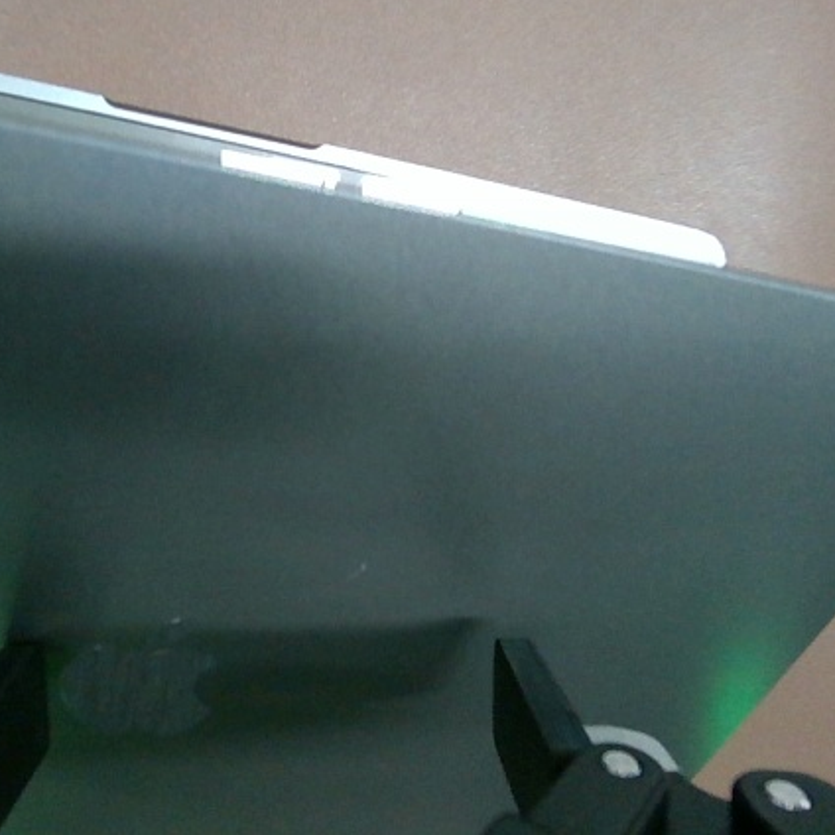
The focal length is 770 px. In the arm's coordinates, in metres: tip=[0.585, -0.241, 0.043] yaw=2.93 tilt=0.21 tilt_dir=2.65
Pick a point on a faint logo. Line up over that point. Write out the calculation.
Faint logo: at (142, 690)
Spot straight below the gripper: (273, 659)
Error right in the image ≈ -0.027 m
Error up in the image ≈ 0.007 m (measured parallel to the ground, though from here the point appears below the landing spot)
Image right, in the arm's axes = (cos(yaw), sin(yaw)) = (cos(2.93), sin(2.93)) = (-0.978, 0.210)
Image up, in the arm's axes = (-sin(yaw), cos(yaw)) = (-0.210, -0.978)
Move = error right * image right + error up * image up = -0.027 * (-0.978, 0.210) + 0.007 * (-0.210, -0.978) = (0.025, -0.013) m
Goal = tip + move = (0.585, -0.241) + (0.025, -0.013) = (0.610, -0.254) m
Length of the move = sqrt(0.025^2 + (-0.013)^2) = 0.028 m
Lined up before the move (within 0.02 m)? 0.028 >= 0.02, so no
